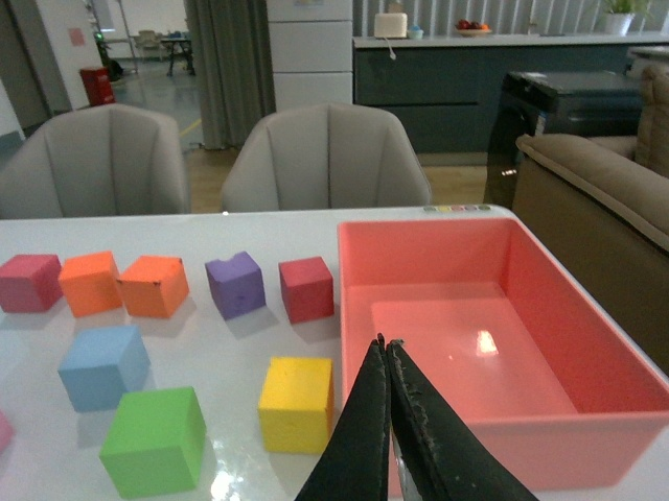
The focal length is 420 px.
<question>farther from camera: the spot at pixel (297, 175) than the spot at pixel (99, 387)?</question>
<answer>yes</answer>
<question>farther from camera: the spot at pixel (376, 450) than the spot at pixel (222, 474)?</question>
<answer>no</answer>
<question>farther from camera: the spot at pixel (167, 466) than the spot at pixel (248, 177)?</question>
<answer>no</answer>
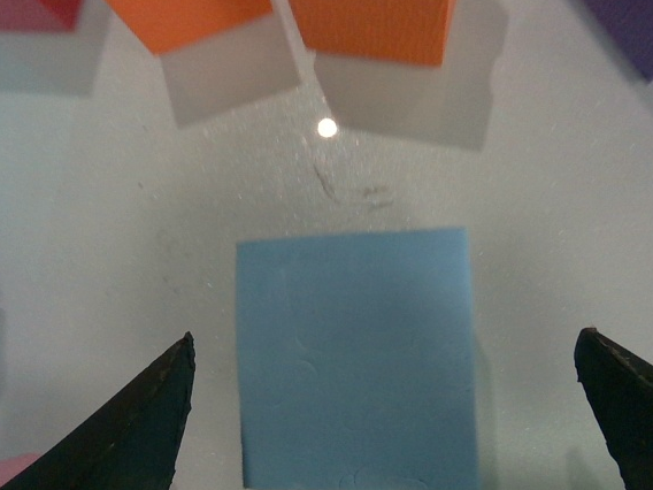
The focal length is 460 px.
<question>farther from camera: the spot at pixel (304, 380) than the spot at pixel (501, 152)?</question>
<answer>no</answer>
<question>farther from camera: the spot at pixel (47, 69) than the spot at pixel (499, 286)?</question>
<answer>yes</answer>
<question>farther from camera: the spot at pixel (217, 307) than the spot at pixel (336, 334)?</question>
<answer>yes</answer>
